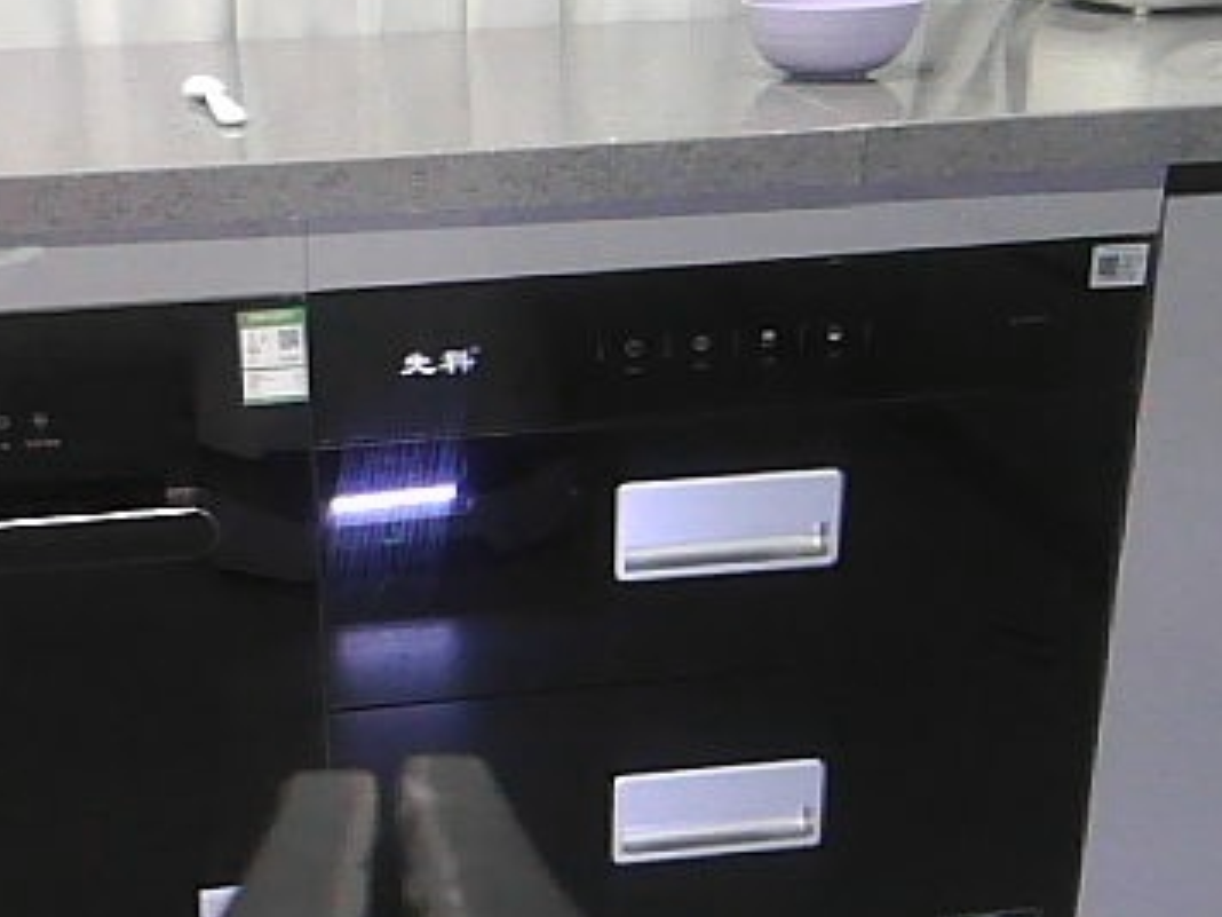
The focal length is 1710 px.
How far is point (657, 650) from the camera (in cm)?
124.8
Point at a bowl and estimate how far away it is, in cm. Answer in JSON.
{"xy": [828, 32], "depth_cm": 124.2}
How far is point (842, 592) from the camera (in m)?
1.248
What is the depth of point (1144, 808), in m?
1.347
